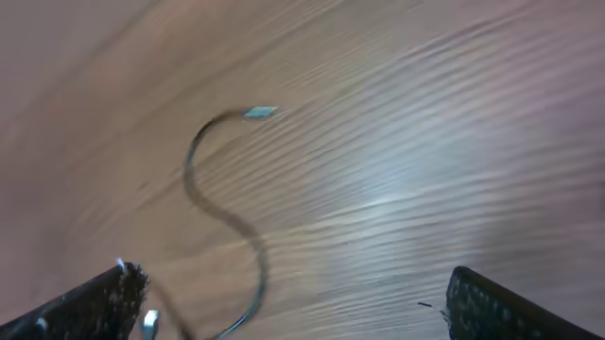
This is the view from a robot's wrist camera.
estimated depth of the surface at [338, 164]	31.4 centimeters
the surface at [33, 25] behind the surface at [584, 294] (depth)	29.7 centimeters
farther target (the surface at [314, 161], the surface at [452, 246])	the surface at [314, 161]
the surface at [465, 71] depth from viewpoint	26.7 centimeters
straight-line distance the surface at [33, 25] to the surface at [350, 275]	65.2 centimeters
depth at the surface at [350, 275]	30.2 centimeters
